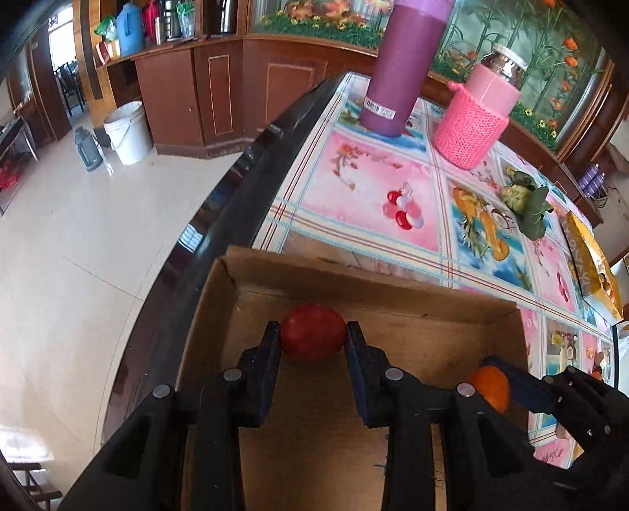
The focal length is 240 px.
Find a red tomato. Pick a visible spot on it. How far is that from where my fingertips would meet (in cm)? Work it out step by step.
Where the fingertips would meet: at (313, 327), depth ≈ 13.1 cm
Red tomato: at (313, 332), depth ≈ 10.7 cm
Ahead = object depth − fingertip depth = 10.7 − 13.1 = -2.4 cm
Right of the fingertips ≈ 0.0 cm
Down from the fingertips ≈ -0.4 cm
Total distance = √(ahead² + right² + down²) = √((-2.4)² + 0.0² + (-0.4)²) = 2.4 cm
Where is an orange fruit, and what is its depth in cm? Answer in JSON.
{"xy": [488, 380], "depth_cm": 9.8}
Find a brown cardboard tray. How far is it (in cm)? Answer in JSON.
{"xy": [313, 454], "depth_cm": 10.2}
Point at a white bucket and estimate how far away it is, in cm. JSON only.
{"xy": [132, 130], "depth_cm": 99.8}
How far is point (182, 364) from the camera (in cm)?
8.7
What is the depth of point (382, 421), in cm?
6.6
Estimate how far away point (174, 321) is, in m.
0.131
